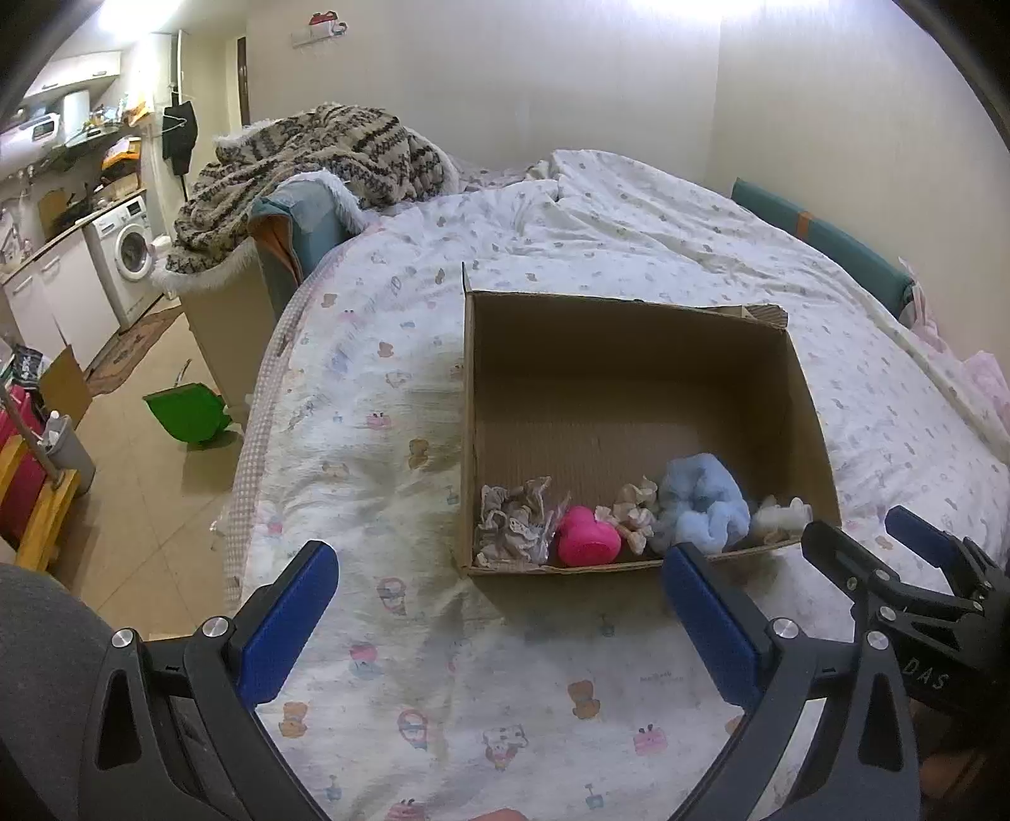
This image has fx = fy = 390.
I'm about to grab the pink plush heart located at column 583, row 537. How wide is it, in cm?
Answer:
4.6 centimeters
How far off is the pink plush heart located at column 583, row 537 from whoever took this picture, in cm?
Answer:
25.9 centimeters
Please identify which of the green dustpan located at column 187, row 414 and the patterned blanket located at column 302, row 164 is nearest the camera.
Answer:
the patterned blanket
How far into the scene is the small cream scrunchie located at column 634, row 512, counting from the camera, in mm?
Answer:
275 millimeters
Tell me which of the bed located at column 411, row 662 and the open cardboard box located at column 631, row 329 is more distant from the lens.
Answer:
the open cardboard box
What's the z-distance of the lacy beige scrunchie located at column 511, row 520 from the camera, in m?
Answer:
0.255 meters
